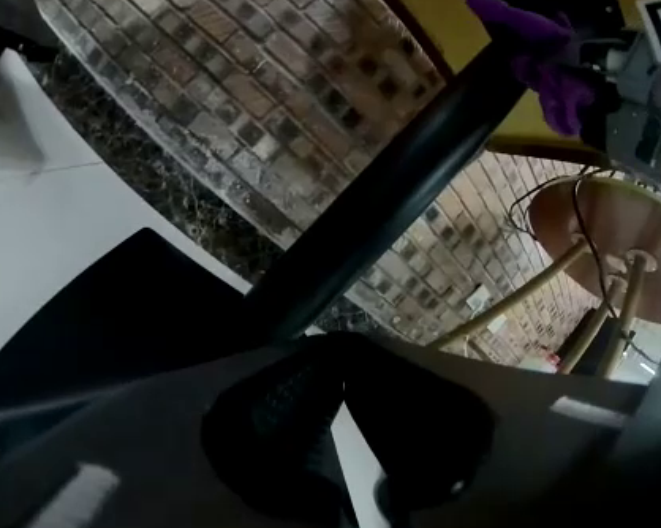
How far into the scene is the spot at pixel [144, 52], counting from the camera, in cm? Measured from the camera, the spot at pixel [144, 52] is 31 centimetres away.
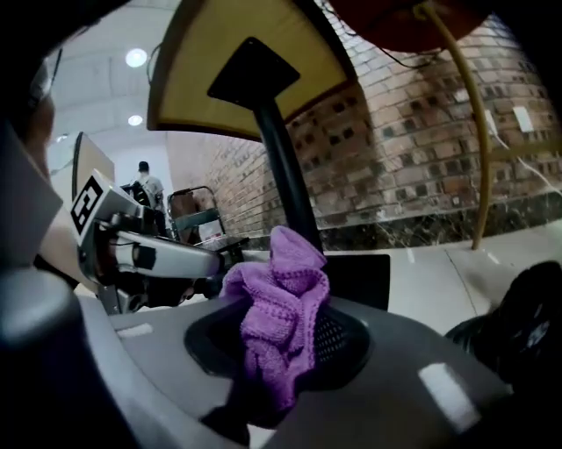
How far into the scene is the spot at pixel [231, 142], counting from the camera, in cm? Measured from the camera, the spot at pixel [231, 142] is 100 centimetres away.
